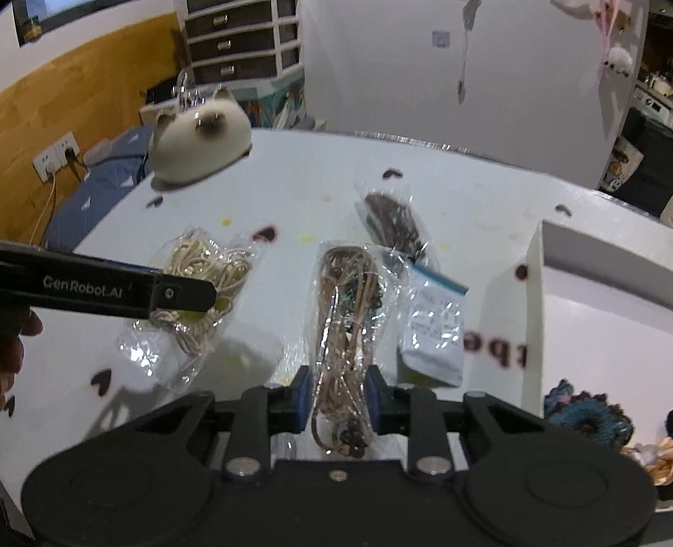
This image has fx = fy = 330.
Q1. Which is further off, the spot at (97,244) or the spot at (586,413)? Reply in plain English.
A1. Comparing how far the spot at (97,244) and the spot at (586,413) are from the camera, the farther is the spot at (97,244).

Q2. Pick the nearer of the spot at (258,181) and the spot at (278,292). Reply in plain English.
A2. In the comparison between the spot at (258,181) and the spot at (278,292), the closer to the camera is the spot at (278,292).

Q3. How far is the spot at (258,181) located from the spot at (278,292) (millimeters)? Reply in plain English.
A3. As the crow flies, the spot at (258,181) to the spot at (278,292) is 216 mm.

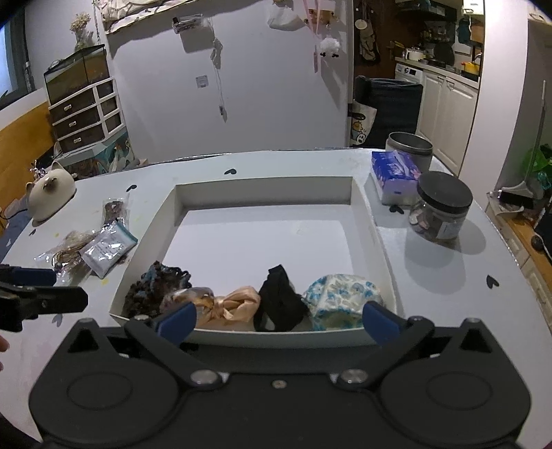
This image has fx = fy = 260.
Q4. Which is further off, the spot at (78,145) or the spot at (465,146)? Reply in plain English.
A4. Comparing how far the spot at (78,145) and the spot at (465,146) are from the camera, the farther is the spot at (465,146).

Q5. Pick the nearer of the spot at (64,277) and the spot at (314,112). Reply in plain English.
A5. In the comparison between the spot at (64,277) and the spot at (314,112), the closer to the camera is the spot at (64,277).

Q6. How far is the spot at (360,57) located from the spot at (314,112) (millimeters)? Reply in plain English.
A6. As the crow flies, the spot at (360,57) to the spot at (314,112) is 2268 mm.

